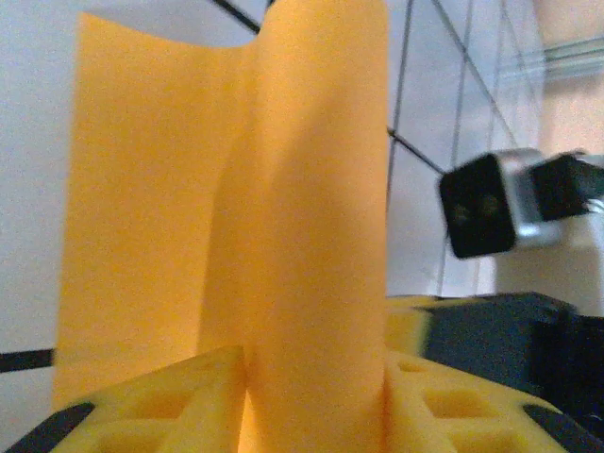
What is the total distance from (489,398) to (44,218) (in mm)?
95

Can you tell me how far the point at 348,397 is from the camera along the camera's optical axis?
0.221ft

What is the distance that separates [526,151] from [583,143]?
2.001ft

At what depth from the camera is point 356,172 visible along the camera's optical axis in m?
0.068

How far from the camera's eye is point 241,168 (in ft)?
0.367

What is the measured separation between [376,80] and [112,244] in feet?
0.230

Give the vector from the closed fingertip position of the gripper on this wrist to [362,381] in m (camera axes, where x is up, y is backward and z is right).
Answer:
(0.006, 0.025, 0.010)

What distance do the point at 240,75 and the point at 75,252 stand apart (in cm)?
6.7

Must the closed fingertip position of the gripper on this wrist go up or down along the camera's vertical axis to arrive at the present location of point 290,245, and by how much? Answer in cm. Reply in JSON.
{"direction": "up", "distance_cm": 3.1}

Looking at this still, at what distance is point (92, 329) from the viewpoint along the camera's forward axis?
0.087m

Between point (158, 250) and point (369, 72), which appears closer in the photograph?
point (369, 72)

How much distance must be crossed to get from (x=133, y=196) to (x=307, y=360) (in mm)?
59

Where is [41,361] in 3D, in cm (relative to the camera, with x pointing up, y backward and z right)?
(-2.9, -7.9, -5.6)

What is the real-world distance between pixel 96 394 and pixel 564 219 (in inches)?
6.16

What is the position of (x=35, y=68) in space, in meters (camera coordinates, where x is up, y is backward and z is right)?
(0.033, -0.075, -0.054)

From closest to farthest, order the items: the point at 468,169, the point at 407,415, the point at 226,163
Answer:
the point at 407,415 < the point at 226,163 < the point at 468,169

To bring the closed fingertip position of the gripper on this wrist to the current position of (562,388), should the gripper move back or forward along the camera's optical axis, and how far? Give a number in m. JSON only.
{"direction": "forward", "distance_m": 0.019}

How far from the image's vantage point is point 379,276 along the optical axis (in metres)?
0.070

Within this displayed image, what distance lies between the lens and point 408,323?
0.099m

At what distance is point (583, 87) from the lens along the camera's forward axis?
2.048ft

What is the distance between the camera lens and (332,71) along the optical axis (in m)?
0.067

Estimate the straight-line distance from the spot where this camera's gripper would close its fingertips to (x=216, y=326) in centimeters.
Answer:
3.3

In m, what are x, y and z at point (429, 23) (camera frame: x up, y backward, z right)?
(0.127, -0.228, 0.080)

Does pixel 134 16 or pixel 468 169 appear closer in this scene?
pixel 134 16

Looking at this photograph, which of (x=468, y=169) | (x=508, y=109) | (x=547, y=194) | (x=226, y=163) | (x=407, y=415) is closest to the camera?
(x=407, y=415)

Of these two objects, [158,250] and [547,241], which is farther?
[547,241]

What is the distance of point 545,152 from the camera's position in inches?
25.08
